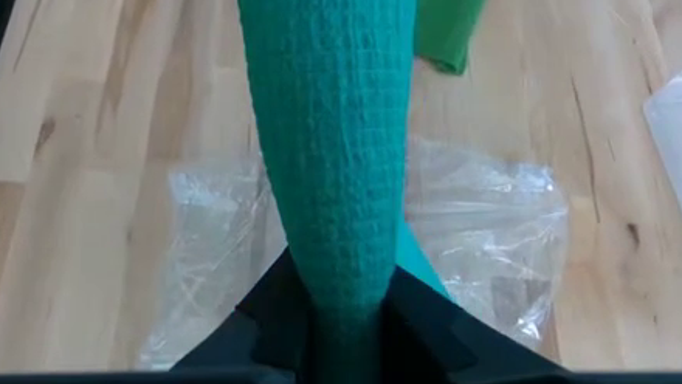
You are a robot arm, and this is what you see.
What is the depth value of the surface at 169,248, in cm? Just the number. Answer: 35.6
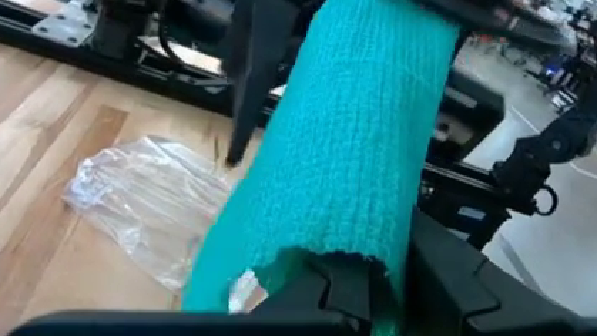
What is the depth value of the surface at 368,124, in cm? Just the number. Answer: 9.8
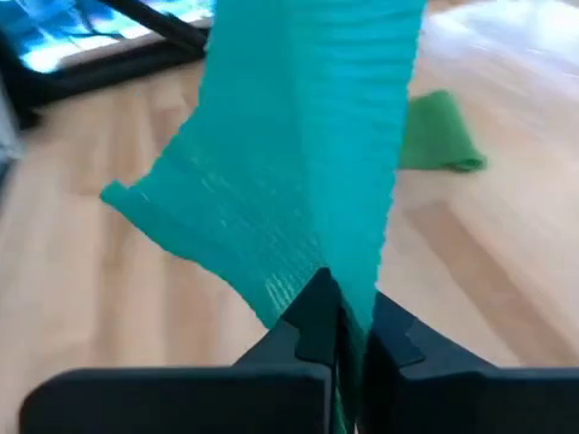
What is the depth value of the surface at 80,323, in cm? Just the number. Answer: 25.6
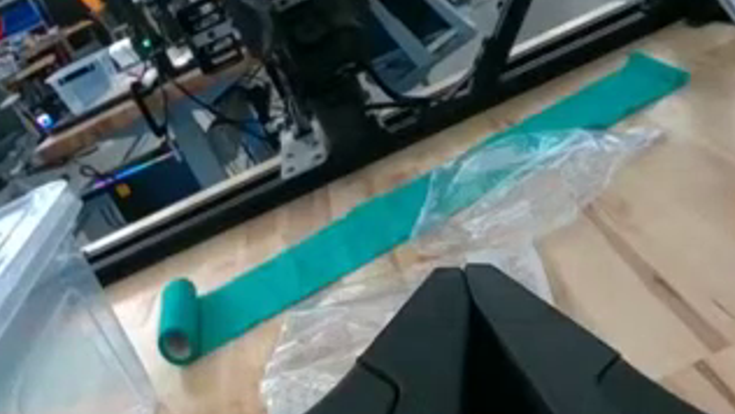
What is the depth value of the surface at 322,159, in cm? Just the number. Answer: 77.0
